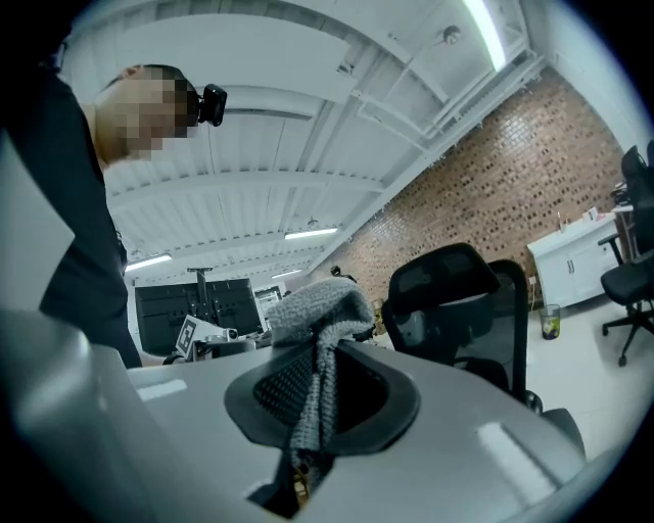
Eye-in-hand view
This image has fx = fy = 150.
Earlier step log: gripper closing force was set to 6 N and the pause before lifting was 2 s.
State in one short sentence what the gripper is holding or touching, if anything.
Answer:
The gripper appears to be holding a gray cloth.
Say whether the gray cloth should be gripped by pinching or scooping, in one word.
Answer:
Pinching
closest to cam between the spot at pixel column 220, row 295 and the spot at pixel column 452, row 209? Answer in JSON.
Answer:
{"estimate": "spot at pixel column 220, row 295"}
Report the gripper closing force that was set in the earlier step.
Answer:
6 N
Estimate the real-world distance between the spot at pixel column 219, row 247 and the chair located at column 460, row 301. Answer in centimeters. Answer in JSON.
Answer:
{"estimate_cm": 357}
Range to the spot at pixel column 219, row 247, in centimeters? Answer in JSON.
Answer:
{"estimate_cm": 278}
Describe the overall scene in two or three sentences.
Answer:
This is a fisheye view of a bright office with a white ceiling, strip lights and a brick-patterned wall. A person in dark clothing stands on the left beside a light-coloured desk surface, with a gray cloth draped over a dark object in the middle. Black office chairs, a monitor and a white cabinet are visible further back.
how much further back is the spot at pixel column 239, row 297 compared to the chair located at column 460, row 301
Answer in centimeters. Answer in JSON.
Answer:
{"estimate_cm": 113}
